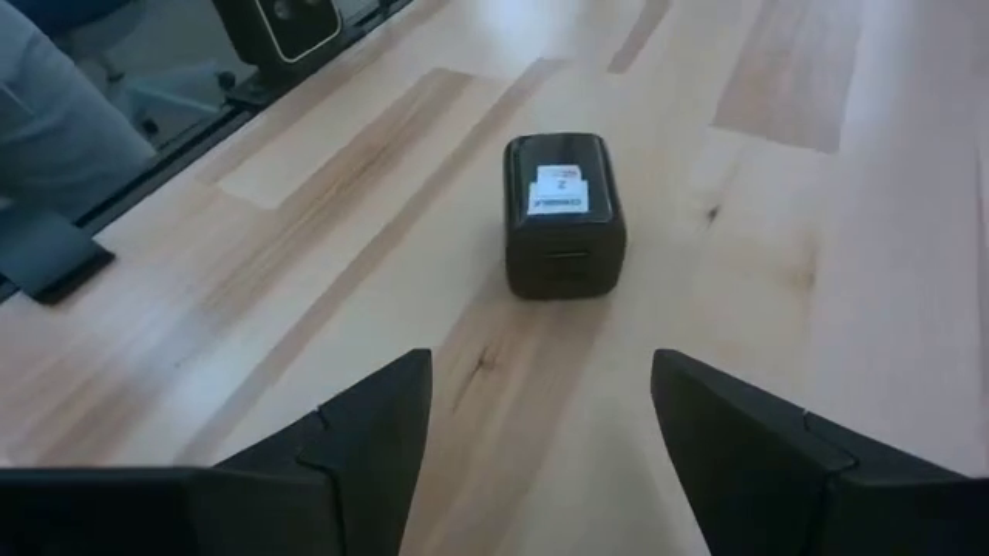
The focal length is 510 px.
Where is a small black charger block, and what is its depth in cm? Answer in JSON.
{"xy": [564, 221], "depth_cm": 12.8}
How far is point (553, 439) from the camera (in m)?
0.12
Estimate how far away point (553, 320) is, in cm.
14.6
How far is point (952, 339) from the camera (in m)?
0.13
